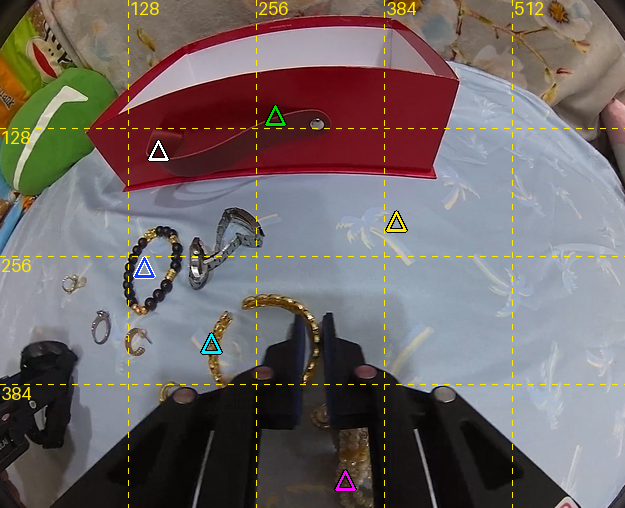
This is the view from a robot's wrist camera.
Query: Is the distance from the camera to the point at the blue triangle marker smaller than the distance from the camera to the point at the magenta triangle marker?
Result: No.
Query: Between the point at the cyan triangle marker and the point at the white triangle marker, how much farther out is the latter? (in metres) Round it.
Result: Roughly 0.04 meters farther from the camera.
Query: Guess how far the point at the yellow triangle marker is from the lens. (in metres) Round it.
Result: Roughly 0.17 meters.
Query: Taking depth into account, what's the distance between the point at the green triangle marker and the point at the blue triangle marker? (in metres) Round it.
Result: The distance is about 0.14 meters.
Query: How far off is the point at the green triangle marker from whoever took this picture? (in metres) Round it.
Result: It's 0.16 meters away.
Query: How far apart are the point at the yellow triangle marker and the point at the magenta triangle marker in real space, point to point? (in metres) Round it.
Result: I'd say 0.16 meters.
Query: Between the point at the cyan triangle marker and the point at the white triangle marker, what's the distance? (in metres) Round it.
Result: I get 0.15 meters.
